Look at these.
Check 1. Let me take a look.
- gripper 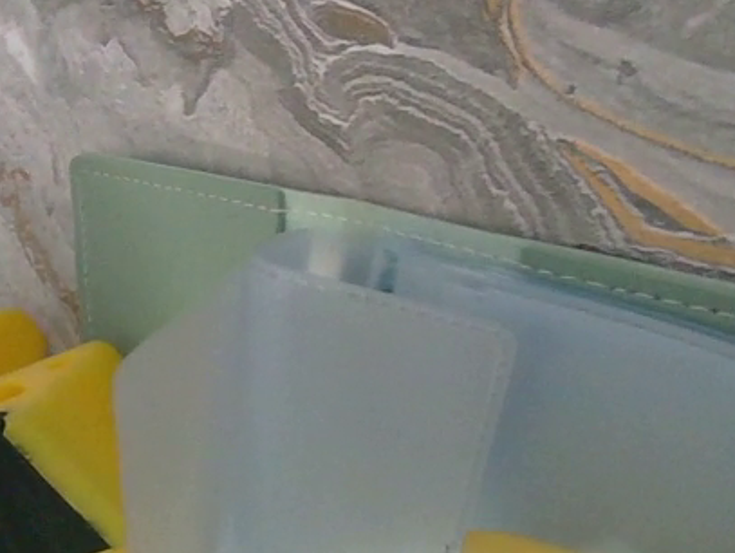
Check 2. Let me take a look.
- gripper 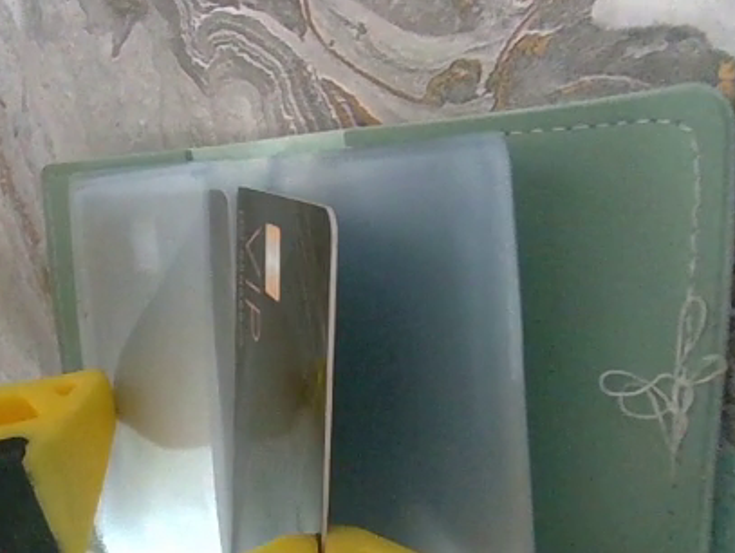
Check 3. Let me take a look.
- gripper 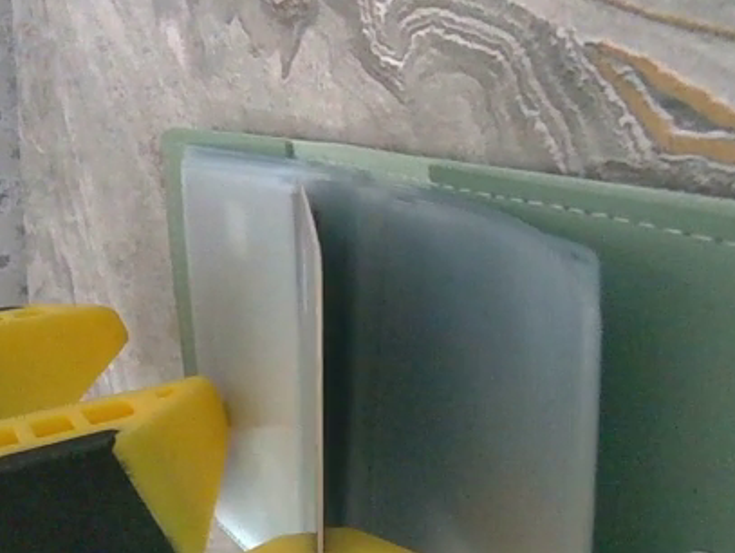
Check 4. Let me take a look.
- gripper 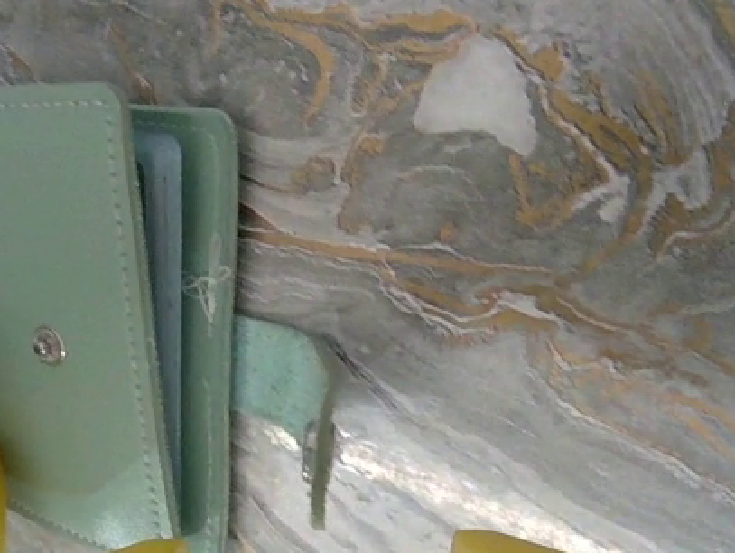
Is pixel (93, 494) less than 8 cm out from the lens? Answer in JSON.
{"estimate": false}

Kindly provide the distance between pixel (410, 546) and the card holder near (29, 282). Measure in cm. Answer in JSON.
{"estimate_cm": 9.7}

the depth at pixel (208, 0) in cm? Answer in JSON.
{"estimate_cm": 13.7}

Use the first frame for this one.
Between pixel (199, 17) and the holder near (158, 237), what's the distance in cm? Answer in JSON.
{"estimate_cm": 4.6}

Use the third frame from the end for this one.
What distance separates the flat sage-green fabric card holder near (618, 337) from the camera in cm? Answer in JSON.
{"estimate_cm": 9.4}

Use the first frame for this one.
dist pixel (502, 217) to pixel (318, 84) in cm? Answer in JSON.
{"estimate_cm": 3.9}

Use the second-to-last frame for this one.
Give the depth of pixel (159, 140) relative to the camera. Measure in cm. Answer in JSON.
{"estimate_cm": 21.7}

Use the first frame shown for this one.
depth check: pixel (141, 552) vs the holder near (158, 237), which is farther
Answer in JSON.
{"estimate": "holder near (158, 237)"}

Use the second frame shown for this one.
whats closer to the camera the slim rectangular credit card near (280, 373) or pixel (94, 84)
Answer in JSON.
{"estimate": "slim rectangular credit card near (280, 373)"}

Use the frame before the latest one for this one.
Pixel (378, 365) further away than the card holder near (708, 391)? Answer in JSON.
{"estimate": true}

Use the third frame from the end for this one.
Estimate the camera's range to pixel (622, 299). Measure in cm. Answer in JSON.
{"estimate_cm": 9.3}

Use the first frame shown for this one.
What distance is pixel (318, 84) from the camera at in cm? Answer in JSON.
{"estimate_cm": 11.6}

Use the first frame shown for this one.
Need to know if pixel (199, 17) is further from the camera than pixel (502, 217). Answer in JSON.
{"estimate": true}

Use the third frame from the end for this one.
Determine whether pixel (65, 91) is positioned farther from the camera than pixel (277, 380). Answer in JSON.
{"estimate": true}

